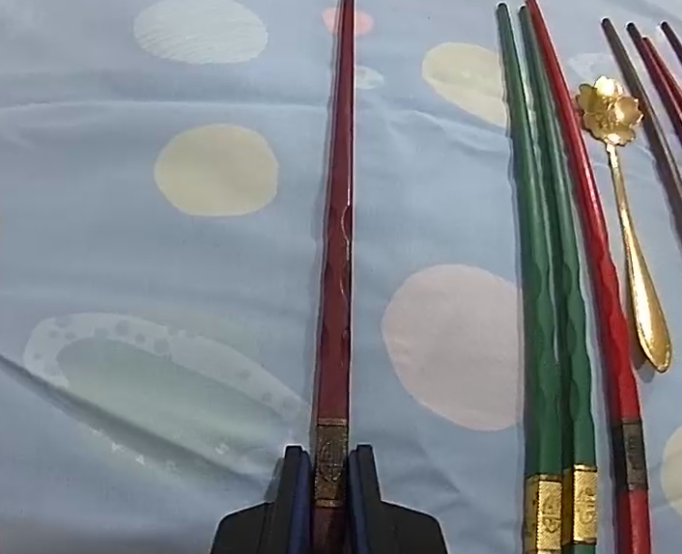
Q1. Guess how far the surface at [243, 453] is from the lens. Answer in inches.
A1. Its depth is about 5.0 inches.

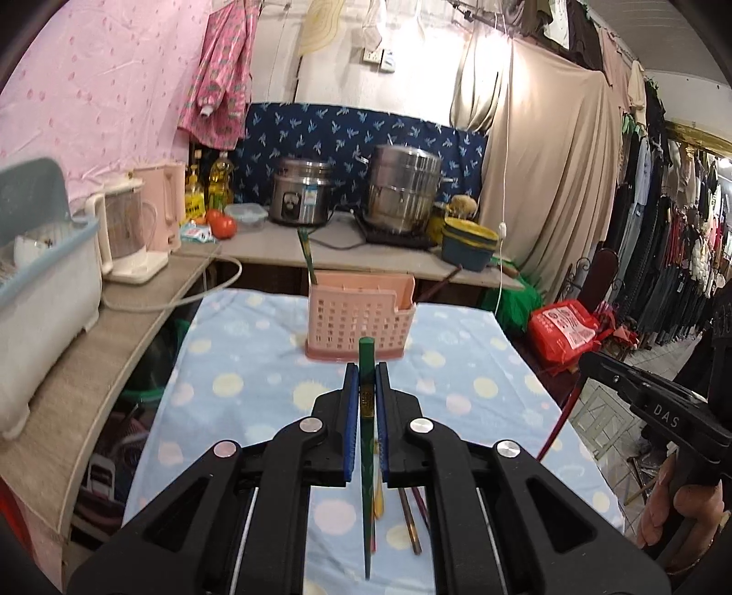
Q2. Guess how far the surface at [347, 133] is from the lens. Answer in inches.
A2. Its depth is about 44.4 inches.

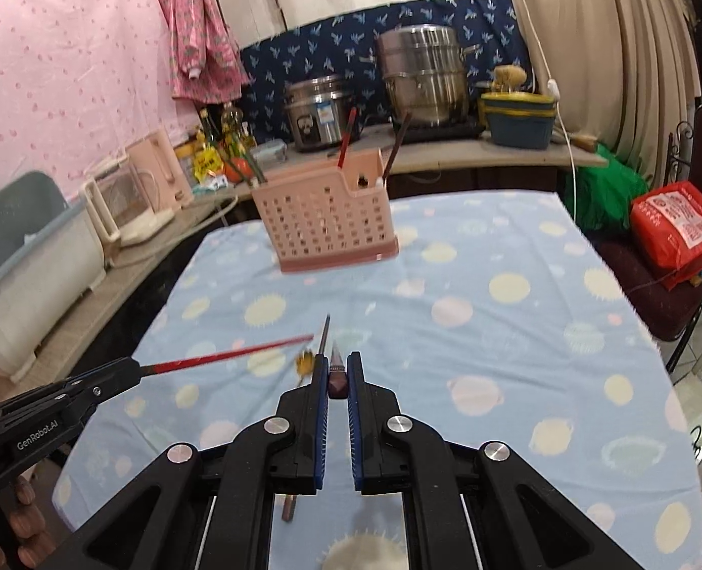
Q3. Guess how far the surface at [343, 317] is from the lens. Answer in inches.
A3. Its depth is about 14.6 inches.

